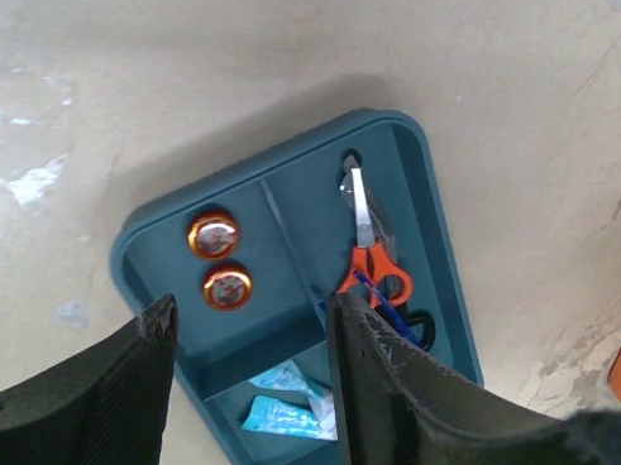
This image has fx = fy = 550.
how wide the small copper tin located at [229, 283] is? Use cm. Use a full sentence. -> The small copper tin located at [229, 283] has a width of 2.5cm.
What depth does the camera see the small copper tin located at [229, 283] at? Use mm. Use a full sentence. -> The small copper tin located at [229, 283] lies at roughly 277mm from the camera.
